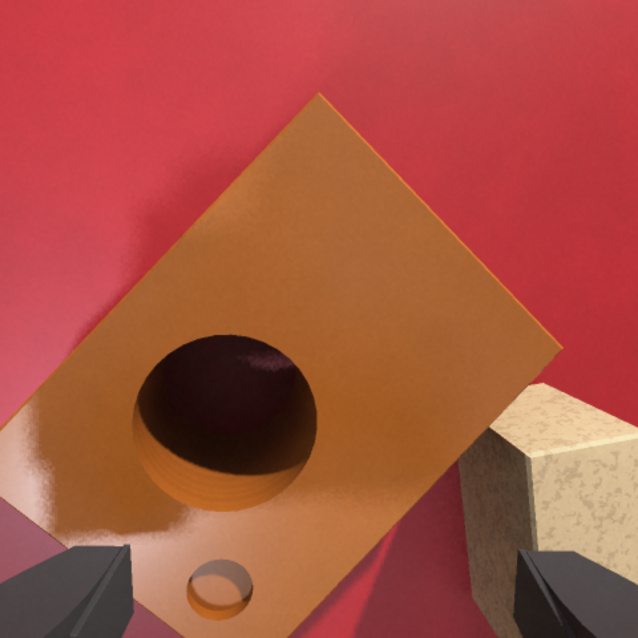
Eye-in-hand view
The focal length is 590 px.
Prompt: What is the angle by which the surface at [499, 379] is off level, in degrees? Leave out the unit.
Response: 0

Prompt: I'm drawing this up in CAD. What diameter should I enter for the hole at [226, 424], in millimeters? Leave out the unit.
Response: 35

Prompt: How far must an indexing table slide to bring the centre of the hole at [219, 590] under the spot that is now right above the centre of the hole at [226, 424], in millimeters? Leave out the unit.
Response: 34

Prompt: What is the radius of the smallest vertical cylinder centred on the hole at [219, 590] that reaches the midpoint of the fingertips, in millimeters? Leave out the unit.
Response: 22

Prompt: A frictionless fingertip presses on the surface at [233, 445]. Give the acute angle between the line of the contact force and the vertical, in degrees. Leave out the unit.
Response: 90

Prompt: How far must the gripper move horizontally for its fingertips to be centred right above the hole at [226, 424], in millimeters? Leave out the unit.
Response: 26

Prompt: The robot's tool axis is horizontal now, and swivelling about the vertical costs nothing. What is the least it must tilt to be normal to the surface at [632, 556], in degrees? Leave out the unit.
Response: 90

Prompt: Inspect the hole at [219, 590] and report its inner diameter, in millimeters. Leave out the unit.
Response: 13

